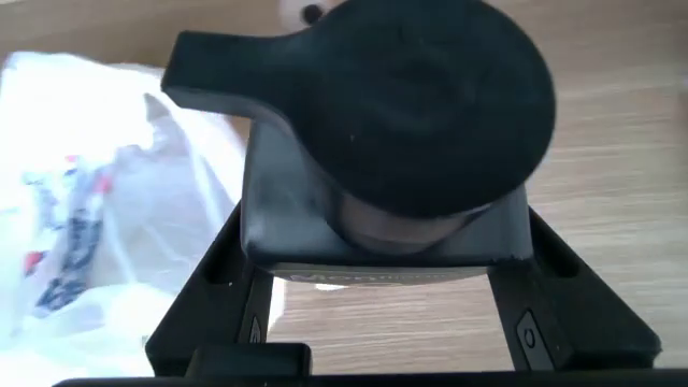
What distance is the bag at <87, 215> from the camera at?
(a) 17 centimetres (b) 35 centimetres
(b) 35 centimetres
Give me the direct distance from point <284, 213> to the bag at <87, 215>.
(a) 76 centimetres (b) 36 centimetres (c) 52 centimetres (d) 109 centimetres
(b) 36 centimetres
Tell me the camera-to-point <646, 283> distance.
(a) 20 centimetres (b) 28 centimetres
(b) 28 centimetres
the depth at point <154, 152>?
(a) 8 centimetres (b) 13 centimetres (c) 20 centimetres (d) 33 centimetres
(d) 33 centimetres
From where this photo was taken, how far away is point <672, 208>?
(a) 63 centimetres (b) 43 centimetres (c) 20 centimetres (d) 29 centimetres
(d) 29 centimetres
